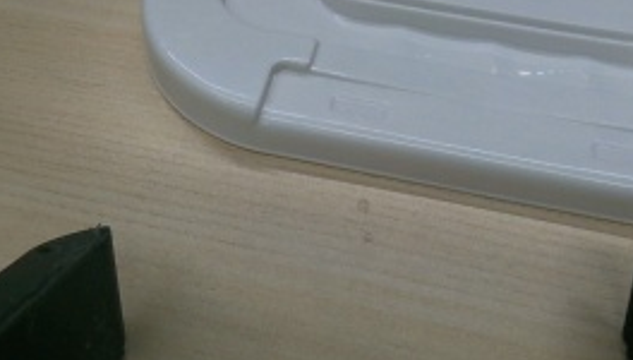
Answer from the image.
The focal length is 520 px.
Q1. In this picture, how far from the camera is the point at (111, 99)?
A) 123 millimeters B) 235 millimeters
A1. A

Q2. From where this photo was taken, how far away is the point at (629, 49)?
A) 116 millimeters B) 67 millimeters
A2. A

Q3. Could you estimate how far the point at (161, 6) is from the camera?
A) 202 millimeters B) 70 millimeters C) 119 millimeters D) 342 millimeters
A3. C

Q4. What's the distance to the point at (401, 195) from the camera position?
A) 109 millimeters B) 54 millimeters
A4. A

Q5. Can you tell how far the point at (468, 37) is from the camera?
A) 191 millimeters B) 121 millimeters C) 299 millimeters D) 469 millimeters
A5. B

Q6. How far away does the point at (137, 222) sit from the point where this was shot?
A) 107 millimeters B) 51 millimeters
A6. A

Q7. Give me the depth of the point at (619, 200).
A) 52 millimeters B) 363 millimeters C) 99 millimeters D) 190 millimeters
A7. C

